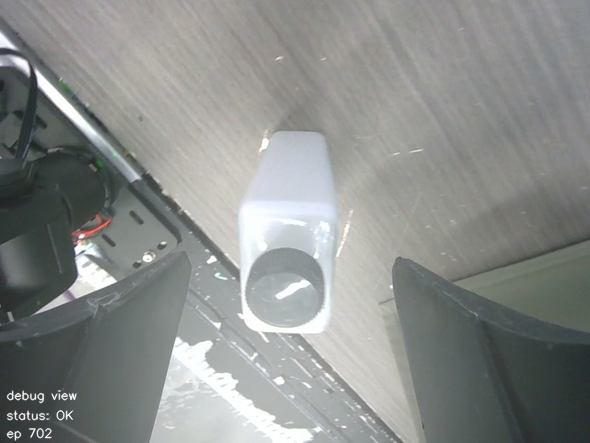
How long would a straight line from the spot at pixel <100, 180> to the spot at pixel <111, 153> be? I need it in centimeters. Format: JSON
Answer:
{"answer_cm": 2.5}
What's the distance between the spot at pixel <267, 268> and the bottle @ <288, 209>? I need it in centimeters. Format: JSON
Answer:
{"answer_cm": 2.7}
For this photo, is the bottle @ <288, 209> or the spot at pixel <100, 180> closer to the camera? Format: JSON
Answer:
{"answer": "bottle @ <288, 209>"}
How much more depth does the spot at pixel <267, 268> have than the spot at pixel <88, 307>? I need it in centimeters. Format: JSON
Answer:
{"answer_cm": 6.2}
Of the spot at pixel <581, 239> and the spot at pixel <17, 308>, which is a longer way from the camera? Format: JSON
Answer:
{"answer": "spot at pixel <581, 239>"}
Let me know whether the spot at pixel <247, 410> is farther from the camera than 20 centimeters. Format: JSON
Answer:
{"answer": true}
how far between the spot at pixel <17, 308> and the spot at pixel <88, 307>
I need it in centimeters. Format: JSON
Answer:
{"answer_cm": 16.1}
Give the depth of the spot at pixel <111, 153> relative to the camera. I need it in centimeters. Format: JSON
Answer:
{"answer_cm": 31.6}
